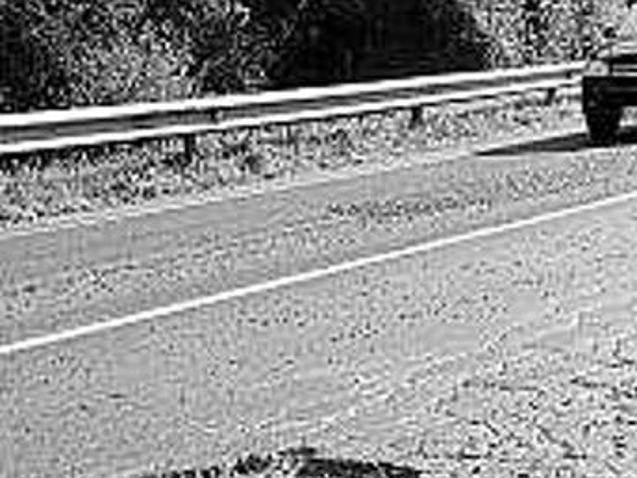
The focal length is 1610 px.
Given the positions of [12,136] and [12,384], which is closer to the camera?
[12,384]

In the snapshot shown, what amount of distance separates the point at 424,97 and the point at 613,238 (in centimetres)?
1045

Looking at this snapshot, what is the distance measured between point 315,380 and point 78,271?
12.2 ft

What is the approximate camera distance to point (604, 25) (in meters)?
28.6

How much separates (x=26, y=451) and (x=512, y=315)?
111 inches

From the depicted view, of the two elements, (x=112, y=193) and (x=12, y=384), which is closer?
(x=12, y=384)

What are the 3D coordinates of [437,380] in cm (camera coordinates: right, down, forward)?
(47, 56, 638)

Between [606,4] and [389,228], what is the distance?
19046mm

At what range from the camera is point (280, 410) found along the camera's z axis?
5994mm

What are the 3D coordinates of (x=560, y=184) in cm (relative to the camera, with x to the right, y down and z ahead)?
(200, -45, 1321)

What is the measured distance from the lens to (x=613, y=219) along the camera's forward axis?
10802 mm

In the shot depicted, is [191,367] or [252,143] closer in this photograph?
[191,367]

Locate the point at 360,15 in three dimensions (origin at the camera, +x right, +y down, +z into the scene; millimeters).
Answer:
(703, -3751, 27118)

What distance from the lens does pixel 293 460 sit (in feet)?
17.4

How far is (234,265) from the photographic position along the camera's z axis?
32.0 ft

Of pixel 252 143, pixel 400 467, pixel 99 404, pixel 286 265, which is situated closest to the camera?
pixel 400 467

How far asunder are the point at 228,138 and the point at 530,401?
42.4 ft

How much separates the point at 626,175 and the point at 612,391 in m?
7.80

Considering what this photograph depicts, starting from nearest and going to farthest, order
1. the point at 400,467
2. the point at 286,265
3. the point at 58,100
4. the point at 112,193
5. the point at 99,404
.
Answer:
the point at 400,467
the point at 99,404
the point at 286,265
the point at 112,193
the point at 58,100

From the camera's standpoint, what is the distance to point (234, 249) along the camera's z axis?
34.4ft

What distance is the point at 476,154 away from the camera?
16.6 metres

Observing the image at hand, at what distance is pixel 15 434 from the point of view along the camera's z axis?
19.1 feet

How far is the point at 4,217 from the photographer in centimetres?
1319
